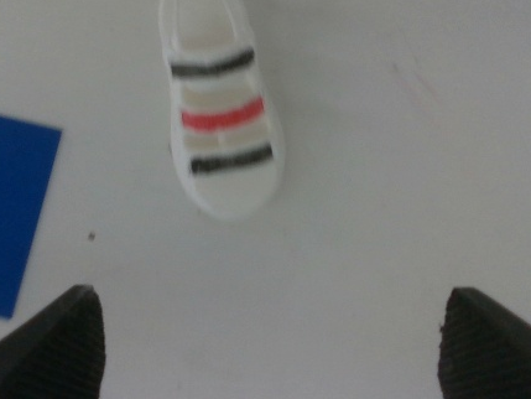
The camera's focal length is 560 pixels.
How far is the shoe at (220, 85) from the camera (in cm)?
29.5
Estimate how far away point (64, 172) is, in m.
0.305
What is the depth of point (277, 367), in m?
0.302
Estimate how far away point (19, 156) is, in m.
0.302
